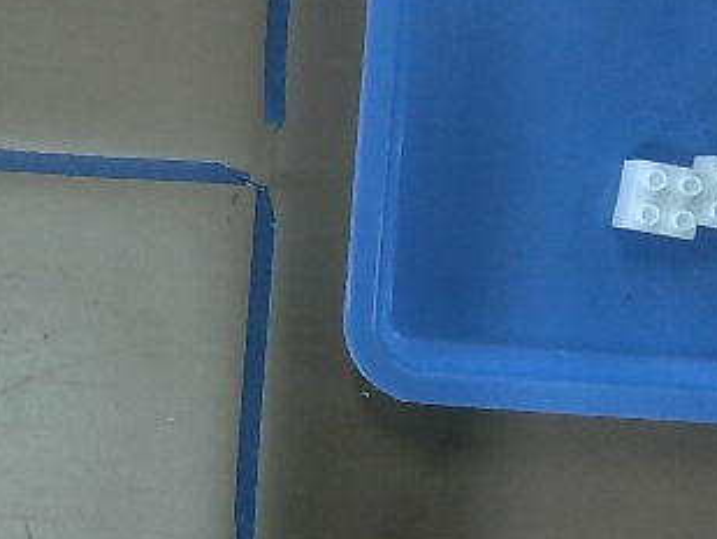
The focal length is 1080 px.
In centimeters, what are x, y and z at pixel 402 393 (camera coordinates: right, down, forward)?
(1.9, 5.6, 49.2)

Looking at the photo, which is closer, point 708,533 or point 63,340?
point 63,340

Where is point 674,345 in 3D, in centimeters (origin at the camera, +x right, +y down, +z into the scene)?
(14.9, 3.6, 54.0)

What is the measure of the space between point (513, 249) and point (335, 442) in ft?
0.413

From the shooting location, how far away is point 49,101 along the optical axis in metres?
0.495

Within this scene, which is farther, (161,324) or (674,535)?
(674,535)

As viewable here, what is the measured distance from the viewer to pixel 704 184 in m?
0.516

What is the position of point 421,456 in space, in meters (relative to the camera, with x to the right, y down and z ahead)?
(0.029, 0.090, 0.531)

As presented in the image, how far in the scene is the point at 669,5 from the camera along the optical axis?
526mm

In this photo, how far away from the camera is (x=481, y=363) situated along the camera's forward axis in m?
0.516

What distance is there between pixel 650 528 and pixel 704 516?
0.026 metres

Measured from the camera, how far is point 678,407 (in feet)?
1.670

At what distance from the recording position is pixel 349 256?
48.6 cm

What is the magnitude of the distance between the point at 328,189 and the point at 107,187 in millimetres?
105

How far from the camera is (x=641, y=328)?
0.537m

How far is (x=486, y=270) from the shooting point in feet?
1.725

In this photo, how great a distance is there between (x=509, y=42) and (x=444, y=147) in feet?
0.188

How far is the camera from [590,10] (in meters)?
0.522

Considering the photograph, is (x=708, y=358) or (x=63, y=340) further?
(x=708, y=358)

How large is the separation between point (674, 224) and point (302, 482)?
210mm

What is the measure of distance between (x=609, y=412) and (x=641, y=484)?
6.1 centimetres
